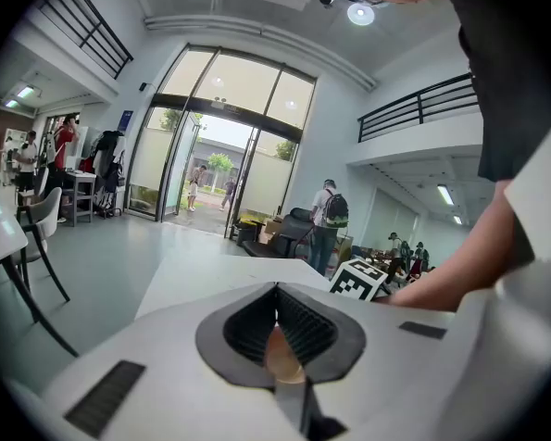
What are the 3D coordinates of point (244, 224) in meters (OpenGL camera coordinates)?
(-0.587, -0.079, -2.560)

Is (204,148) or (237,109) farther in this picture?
(204,148)

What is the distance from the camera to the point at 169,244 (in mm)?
1870

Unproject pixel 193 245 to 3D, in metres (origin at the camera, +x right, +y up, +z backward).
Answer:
(-1.387, -0.424, -2.143)

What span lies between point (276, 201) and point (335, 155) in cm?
171.0

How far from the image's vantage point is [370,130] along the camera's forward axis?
2480mm

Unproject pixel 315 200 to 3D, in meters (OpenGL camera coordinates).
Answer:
(0.582, 0.290, -1.977)

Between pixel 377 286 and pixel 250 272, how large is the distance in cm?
47.2

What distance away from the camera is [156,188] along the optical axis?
2357mm

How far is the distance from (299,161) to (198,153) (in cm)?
235.9

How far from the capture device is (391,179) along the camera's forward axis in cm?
331.3

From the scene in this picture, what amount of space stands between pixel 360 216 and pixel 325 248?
2.028m

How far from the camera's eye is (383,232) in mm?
3728

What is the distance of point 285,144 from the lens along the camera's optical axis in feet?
9.364

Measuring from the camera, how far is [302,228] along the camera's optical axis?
72.33 inches

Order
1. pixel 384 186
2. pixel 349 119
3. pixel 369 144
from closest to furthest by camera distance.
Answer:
pixel 369 144 < pixel 349 119 < pixel 384 186

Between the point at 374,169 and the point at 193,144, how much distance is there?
4665mm

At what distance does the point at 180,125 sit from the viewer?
7.069 feet

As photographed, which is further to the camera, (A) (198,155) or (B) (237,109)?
(A) (198,155)

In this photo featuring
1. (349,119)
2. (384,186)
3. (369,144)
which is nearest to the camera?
(369,144)

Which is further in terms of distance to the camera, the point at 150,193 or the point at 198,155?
the point at 198,155

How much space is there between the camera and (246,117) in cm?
244.6

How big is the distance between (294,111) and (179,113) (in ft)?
8.442
